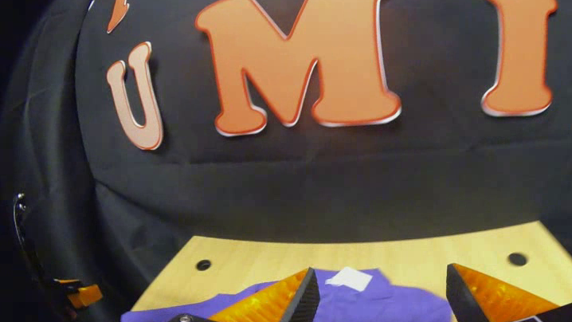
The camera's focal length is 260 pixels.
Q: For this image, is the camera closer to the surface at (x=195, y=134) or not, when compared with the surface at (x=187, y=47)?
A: no
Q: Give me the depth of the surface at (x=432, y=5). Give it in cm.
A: 27.6
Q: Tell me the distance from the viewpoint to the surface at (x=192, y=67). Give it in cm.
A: 46.7
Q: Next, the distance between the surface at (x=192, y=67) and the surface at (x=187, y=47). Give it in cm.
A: 5.1
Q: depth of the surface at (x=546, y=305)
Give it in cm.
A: 4.5
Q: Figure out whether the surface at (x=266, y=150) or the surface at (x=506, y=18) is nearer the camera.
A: surface at (x=506, y=18)
